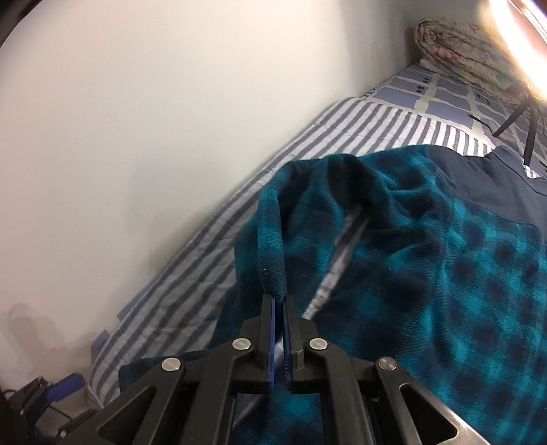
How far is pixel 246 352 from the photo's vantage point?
0.226 ft

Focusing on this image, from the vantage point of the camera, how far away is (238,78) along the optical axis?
27.4 cm

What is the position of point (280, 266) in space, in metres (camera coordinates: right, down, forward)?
(0.004, 0.024, 0.125)

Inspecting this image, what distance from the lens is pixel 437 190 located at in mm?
199

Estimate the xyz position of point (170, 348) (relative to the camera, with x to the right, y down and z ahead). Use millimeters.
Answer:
(-110, 132, 195)

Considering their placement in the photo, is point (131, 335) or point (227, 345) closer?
point (227, 345)

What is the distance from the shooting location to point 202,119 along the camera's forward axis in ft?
0.881

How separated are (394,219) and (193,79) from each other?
285 millimetres

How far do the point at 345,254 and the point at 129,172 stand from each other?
0.259 metres

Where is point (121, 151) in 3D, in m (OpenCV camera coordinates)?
(-0.174, -0.085, 0.207)

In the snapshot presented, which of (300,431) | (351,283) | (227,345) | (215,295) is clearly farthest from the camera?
(215,295)

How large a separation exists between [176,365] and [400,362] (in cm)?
14.9

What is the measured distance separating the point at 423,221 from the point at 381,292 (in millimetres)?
86

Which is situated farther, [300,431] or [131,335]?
[131,335]

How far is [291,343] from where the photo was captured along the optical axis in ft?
0.245

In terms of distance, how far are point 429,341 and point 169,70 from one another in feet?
1.220

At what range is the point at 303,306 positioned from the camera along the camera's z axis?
0.177m

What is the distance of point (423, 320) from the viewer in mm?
135

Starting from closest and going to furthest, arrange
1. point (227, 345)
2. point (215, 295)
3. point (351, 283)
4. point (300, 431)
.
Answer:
point (227, 345)
point (300, 431)
point (351, 283)
point (215, 295)

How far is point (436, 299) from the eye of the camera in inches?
5.57

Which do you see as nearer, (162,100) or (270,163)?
(162,100)

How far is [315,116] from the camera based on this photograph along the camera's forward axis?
42.5cm

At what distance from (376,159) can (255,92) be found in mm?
203
